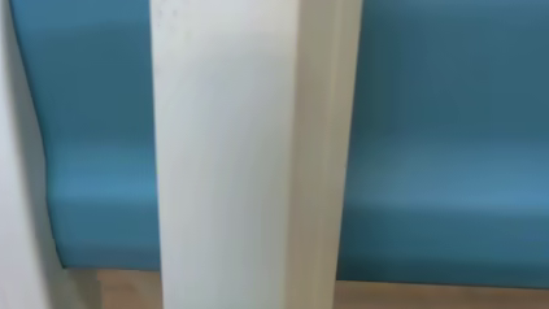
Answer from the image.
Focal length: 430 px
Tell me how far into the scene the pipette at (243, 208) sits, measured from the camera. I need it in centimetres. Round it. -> About 5 centimeters.
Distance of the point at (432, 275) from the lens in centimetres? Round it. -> About 8 centimeters.
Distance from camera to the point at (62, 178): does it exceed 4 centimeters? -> Yep.
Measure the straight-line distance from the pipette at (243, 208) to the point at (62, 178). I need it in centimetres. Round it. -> About 4 centimeters.
